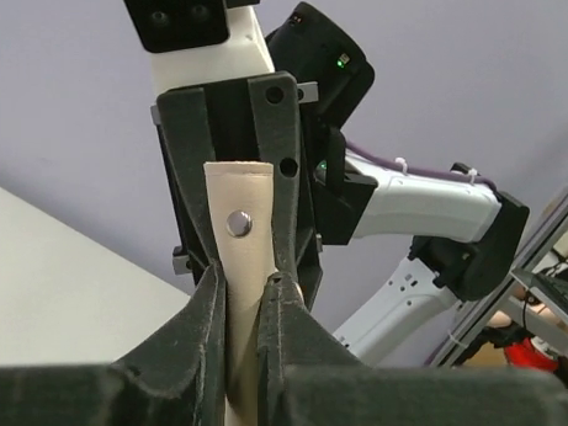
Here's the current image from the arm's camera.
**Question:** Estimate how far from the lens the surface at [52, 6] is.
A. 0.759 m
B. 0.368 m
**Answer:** A

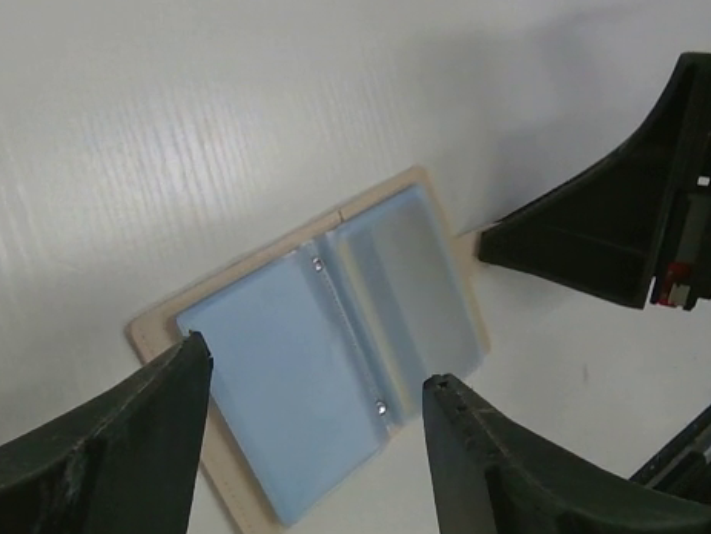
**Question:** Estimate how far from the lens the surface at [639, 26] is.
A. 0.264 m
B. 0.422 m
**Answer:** B

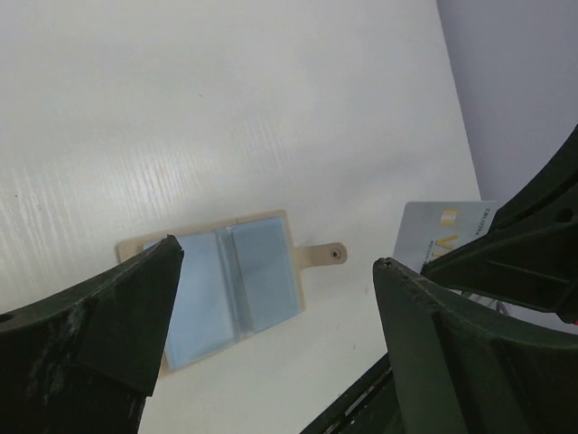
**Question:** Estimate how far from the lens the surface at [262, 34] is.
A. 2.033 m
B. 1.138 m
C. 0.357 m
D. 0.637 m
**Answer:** C

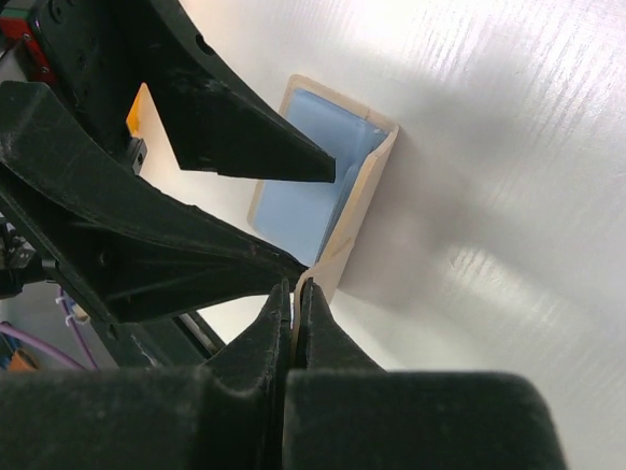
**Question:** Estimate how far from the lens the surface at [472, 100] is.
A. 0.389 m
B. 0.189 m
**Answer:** B

